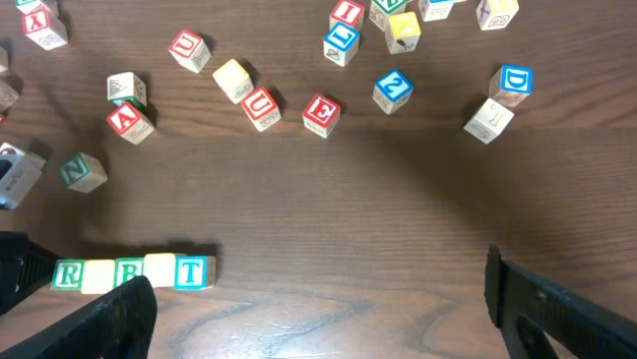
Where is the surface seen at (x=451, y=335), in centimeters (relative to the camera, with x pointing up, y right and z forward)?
(-14.9, 12.7, 31.6)

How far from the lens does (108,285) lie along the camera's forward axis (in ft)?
1.01

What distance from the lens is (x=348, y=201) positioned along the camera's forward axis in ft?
1.15

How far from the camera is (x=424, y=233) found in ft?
1.12

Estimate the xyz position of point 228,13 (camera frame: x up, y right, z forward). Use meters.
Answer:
(0.210, -0.114, 0.413)

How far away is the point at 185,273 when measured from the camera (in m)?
0.31

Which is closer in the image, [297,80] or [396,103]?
[396,103]

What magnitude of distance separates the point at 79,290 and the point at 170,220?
10.1 cm

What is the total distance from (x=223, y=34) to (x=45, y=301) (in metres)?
0.36

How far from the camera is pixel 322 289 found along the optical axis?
33.0 cm

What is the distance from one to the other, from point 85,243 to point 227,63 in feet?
0.81

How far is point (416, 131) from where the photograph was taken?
0.37m

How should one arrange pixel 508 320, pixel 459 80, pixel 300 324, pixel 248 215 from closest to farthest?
pixel 508 320 < pixel 300 324 < pixel 248 215 < pixel 459 80

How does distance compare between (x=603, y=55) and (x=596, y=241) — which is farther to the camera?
(x=603, y=55)

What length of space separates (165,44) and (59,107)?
14.7cm

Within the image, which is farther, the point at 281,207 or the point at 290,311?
the point at 281,207

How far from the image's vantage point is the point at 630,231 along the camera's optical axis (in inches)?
13.15

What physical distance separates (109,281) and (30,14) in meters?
0.34

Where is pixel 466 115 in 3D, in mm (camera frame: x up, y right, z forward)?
(72, 166, 370)

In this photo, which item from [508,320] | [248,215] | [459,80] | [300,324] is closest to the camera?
[508,320]

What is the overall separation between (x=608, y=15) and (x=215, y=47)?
47.3cm

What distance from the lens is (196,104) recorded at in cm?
38.4

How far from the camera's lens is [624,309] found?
0.32 m
